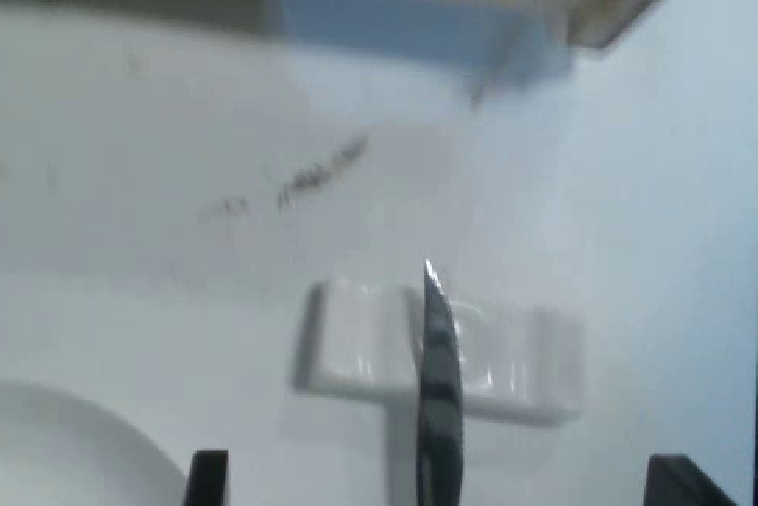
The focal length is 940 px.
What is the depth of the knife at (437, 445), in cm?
33.4
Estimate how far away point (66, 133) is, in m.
0.361
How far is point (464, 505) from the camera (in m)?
0.349
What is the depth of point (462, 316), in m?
0.349
